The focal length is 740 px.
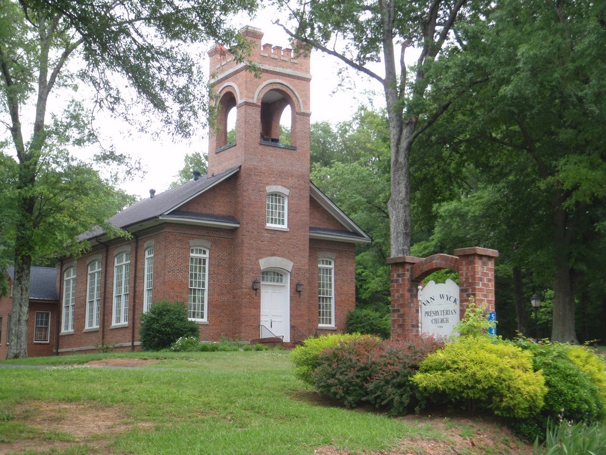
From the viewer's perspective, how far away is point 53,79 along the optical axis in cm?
2645

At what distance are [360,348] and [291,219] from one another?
60.0 ft

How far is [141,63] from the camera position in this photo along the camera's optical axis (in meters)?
12.6

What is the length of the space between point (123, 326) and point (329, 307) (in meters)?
8.44

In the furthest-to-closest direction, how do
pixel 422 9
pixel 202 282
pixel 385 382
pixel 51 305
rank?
1. pixel 51 305
2. pixel 202 282
3. pixel 422 9
4. pixel 385 382

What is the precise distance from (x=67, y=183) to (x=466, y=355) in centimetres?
1917

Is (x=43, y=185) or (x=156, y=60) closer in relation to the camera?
(x=156, y=60)

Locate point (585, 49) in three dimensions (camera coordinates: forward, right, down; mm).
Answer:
(19812, 7544, -4747)

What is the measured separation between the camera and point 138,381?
12.6 metres

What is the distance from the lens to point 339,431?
28.7ft

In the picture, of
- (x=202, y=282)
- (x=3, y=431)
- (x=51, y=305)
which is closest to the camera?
(x=3, y=431)

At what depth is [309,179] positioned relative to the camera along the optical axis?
1176 inches

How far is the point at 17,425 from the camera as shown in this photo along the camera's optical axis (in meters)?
9.06

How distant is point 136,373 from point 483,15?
17.5 metres

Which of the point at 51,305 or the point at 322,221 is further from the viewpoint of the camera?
the point at 51,305

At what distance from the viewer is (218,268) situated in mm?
28375

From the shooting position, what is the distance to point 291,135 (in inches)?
1180

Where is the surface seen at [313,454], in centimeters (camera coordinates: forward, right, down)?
(786, 11, 240)

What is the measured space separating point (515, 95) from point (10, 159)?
1660 cm

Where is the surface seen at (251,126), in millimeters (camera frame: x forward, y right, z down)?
(28719, -1981, -3904)

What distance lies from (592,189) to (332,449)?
15755 mm

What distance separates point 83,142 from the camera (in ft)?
81.4

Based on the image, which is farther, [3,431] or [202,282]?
[202,282]
